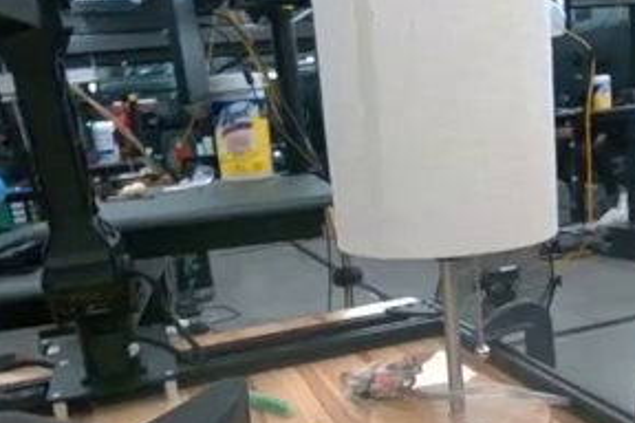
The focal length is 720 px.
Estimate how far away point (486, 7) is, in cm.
39.9
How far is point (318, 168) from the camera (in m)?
1.556
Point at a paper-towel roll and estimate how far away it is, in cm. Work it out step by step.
Location: (433, 27)
Edges: (319, 76), (551, 64)
Span in the image = sqrt((551 - 319)^2 + (76 - 64)^2) = 232 px
Actual span ≈ 14.0 cm
Distance = focal length * actual span / span in the image = 720 * 14.0 / 232 = 43.4 cm
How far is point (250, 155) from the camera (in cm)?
147.8
